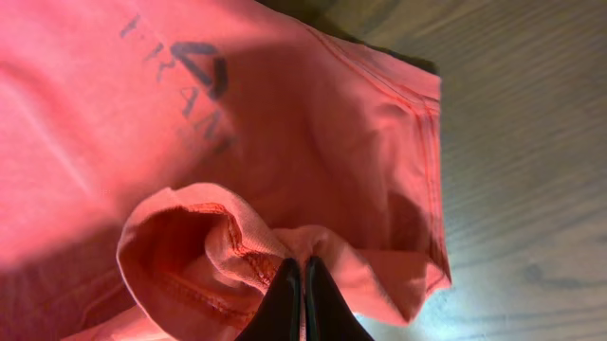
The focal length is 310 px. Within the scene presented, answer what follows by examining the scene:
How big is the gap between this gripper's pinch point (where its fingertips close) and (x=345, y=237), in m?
0.13

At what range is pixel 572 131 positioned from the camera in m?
0.18

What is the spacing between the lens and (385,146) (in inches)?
7.64

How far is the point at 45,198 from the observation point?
0.23m

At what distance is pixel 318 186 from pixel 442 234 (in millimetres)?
93

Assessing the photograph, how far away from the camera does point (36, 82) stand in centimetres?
20.0

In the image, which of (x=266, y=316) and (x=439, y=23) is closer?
(x=266, y=316)

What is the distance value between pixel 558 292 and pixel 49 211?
391mm

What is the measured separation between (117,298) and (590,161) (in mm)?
367

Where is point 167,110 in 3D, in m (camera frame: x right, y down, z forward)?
(-0.087, -0.038, 0.200)

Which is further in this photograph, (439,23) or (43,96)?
(43,96)

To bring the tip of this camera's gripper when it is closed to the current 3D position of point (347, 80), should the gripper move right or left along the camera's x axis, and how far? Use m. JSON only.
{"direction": "right", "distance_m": 0.028}

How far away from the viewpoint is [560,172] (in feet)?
0.64

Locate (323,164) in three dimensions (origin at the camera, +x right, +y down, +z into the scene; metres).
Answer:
(0.015, -0.003, 0.205)

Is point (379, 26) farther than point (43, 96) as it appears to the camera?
No

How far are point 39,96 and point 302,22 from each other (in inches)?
7.11

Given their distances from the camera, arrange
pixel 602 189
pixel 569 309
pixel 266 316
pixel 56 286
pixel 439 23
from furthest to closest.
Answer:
pixel 56 286 → pixel 569 309 → pixel 602 189 → pixel 439 23 → pixel 266 316

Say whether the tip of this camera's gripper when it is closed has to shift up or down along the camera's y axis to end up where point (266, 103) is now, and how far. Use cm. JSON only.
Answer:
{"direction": "up", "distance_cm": 7.6}

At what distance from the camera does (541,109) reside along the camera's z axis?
0.18 meters

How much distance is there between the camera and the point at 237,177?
21.3 cm

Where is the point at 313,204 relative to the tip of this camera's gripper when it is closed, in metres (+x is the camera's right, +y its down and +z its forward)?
(0.009, -0.010, 0.120)

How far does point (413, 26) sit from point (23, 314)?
0.40 meters

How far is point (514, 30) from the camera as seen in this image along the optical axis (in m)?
0.17

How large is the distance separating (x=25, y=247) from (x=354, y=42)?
303 millimetres

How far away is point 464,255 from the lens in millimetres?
222

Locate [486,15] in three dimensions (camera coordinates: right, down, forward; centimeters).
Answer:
(10.1, -8.4, 16.6)

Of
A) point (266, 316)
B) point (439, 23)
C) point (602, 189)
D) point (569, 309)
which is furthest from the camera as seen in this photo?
point (569, 309)
